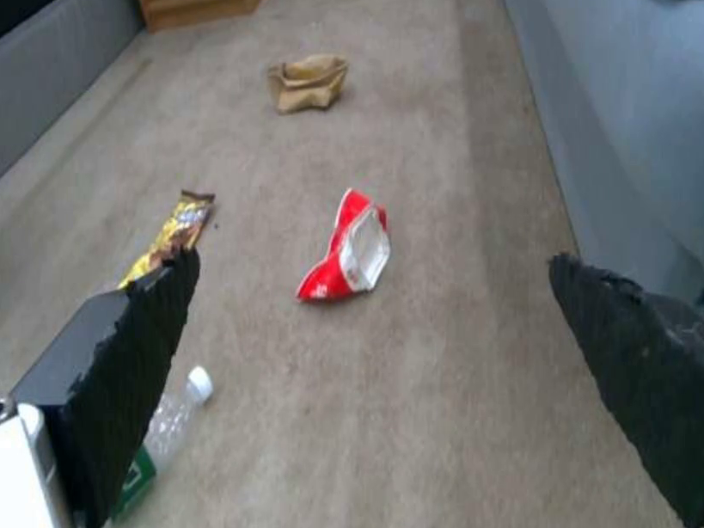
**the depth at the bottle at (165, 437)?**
Roughly 514 millimetres from the viewpoint.

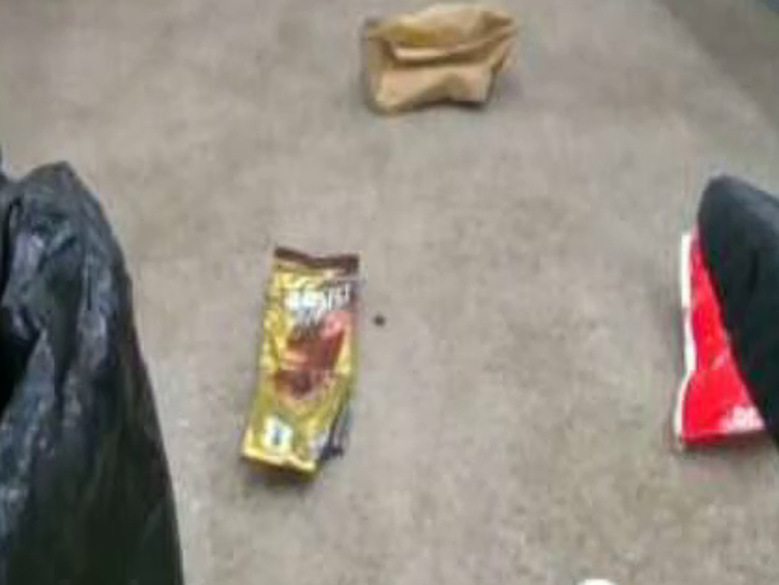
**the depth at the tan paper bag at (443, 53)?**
Roughly 1044 millimetres from the viewpoint.

